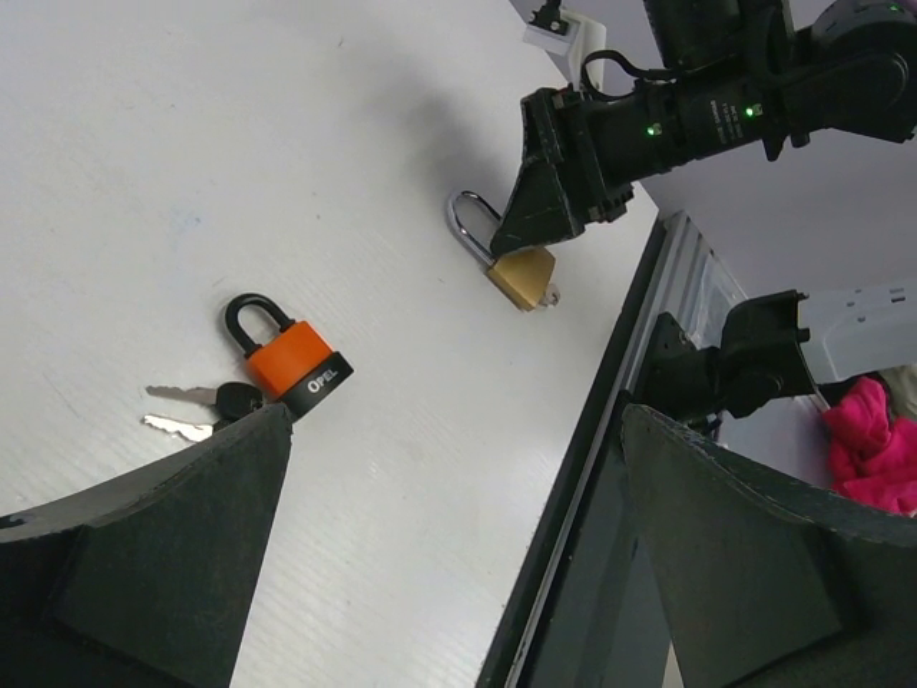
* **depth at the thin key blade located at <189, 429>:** 27.4 cm
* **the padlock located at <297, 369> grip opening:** 4.2 cm
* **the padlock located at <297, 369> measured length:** 7.2 cm
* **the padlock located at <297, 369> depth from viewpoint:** 30.0 cm
